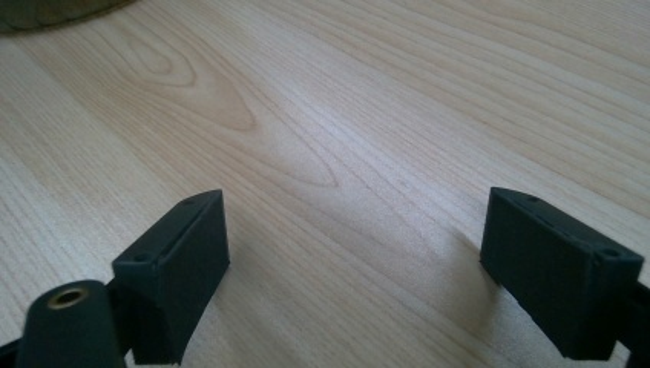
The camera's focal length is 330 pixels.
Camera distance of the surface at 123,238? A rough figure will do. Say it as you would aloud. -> eleven centimetres
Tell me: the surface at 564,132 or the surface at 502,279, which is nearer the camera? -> the surface at 502,279
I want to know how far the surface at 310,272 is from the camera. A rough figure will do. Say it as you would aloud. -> ten centimetres
